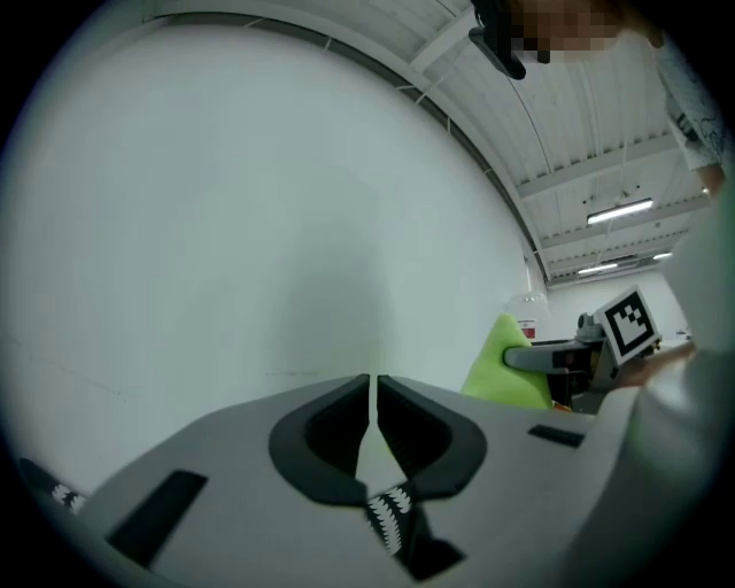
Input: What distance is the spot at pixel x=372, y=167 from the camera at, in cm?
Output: 49.4 centimeters
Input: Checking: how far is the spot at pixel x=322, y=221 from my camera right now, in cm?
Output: 37.0 centimeters
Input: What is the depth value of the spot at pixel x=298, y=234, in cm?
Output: 33.4 centimeters
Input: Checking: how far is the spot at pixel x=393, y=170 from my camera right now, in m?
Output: 0.551 meters
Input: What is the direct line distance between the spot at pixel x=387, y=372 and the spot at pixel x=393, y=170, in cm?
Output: 66.1 centimeters
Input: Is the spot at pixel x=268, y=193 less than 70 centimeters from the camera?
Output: Yes
